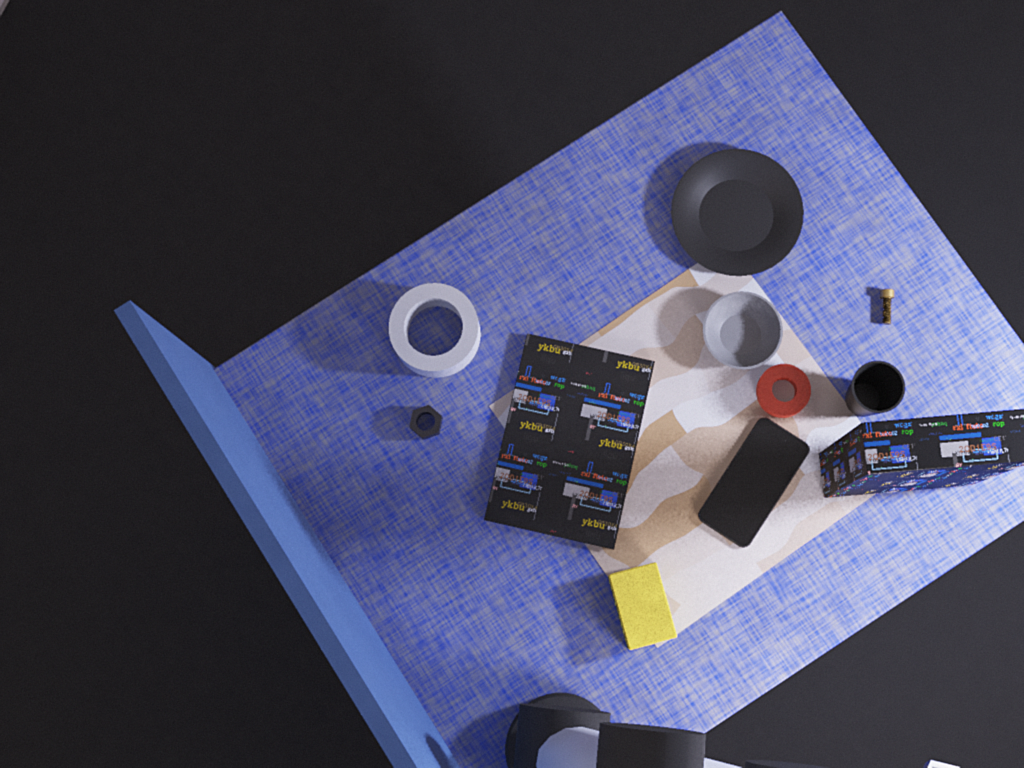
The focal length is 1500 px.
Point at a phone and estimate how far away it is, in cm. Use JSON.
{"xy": [753, 482], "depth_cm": 192.4}
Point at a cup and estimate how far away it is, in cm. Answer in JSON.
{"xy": [875, 389], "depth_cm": 194.3}
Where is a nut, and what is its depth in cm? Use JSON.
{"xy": [421, 412], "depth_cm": 194.2}
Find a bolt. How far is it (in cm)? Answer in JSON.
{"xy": [887, 305], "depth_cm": 195.1}
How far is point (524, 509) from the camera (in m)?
1.926
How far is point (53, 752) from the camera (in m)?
2.603
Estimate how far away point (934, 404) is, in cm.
194.3
